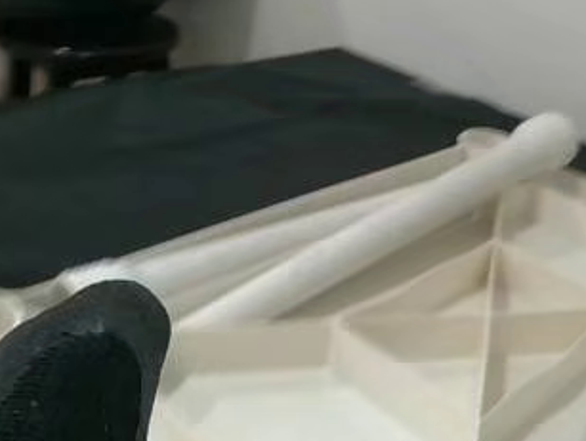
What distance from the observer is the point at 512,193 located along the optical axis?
2.133 feet

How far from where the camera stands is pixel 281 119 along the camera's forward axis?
0.832 meters

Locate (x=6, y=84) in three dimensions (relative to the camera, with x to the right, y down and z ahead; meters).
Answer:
(-0.361, -0.173, 1.012)

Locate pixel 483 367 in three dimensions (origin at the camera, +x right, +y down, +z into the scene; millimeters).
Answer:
(107, 82, 425)

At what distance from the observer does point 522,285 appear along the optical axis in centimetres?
52.1

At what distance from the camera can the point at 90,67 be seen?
991 millimetres

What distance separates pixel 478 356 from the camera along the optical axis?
0.442 metres

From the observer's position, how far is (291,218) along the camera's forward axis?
55.6 cm

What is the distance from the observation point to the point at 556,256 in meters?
0.571

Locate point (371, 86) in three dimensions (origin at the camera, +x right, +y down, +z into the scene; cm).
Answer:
(9.4, -15.8, 91.2)

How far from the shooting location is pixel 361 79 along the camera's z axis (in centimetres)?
92.8

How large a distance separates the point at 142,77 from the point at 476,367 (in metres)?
0.602

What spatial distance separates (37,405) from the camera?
0.072 meters

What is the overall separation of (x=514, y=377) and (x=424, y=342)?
5.4 cm

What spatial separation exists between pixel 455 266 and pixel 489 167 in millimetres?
120
